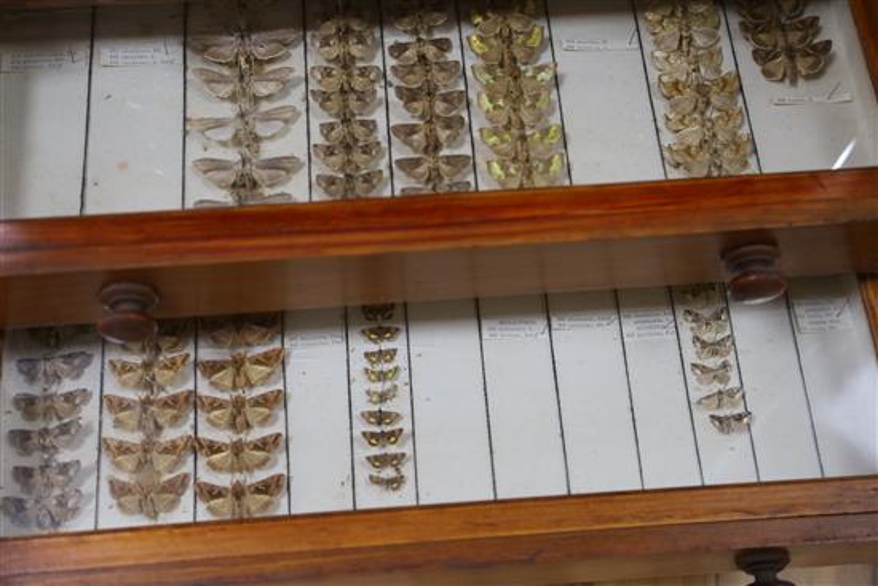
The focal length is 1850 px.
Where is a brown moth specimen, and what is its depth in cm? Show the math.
Position in the image: (147, 454)
Opposite edges: (104, 452), (190, 452)
Size in the image = 190 − 104 = 86 px
Real size ≈ 3.8 cm
Depth = focal length × real size / size in the image = 1850 × 3.8 / 86 = 81.7 cm
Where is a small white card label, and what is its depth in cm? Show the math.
Position in the image: (811, 99)
Opposite edges: (771, 101), (853, 98)
Size in the image = √((853 − 771)² + (101 − 98)²) = 82 px
Real size ≈ 3.7 cm
Depth = focal length × real size / size in the image = 1850 × 3.7 / 82 = 83.5 cm
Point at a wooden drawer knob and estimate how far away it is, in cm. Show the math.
Position in the image: (754, 273)
Opposite edges: (736, 248), (771, 300)
Size in the image = √((771 − 736)² + (300 − 248)²) = 63 px
Real size ≈ 2.8 cm
Depth = focal length × real size / size in the image = 1850 × 2.8 / 63 = 82.2 cm
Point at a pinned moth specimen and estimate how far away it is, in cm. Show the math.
Position in the image: (245, 126)
Opposite edges: (189, 130), (297, 115)
Size in the image = √((297 − 189)² + (130 − 115)²) = 109 px
Real size ≈ 4.9 cm
Depth = focal length × real size / size in the image = 1850 × 4.9 / 109 = 83.2 cm
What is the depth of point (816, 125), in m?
0.845
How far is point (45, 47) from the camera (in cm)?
84.6
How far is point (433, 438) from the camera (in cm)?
82.5
